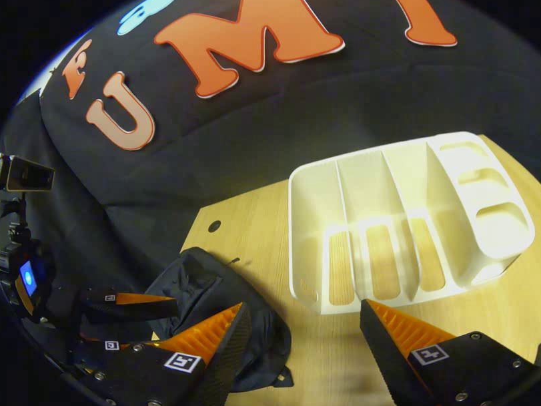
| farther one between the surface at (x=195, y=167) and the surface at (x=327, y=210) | the surface at (x=195, y=167) |
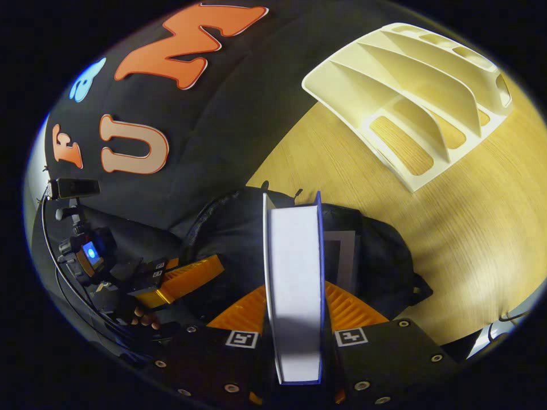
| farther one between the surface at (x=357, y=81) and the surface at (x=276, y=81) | the surface at (x=276, y=81) |
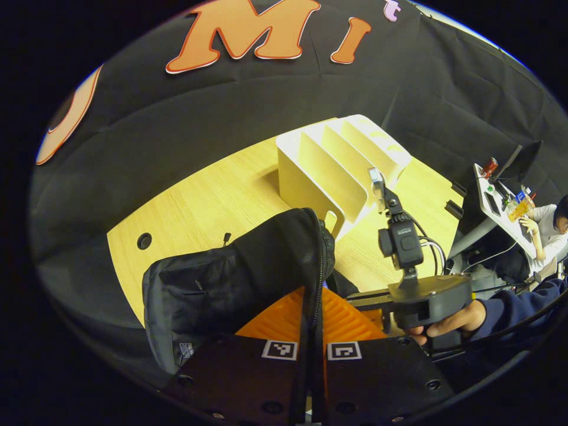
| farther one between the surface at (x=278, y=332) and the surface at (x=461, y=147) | the surface at (x=461, y=147) |
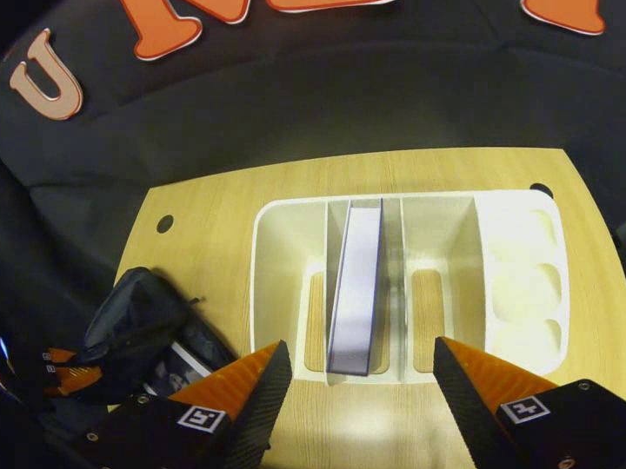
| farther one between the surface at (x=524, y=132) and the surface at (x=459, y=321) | the surface at (x=524, y=132) |
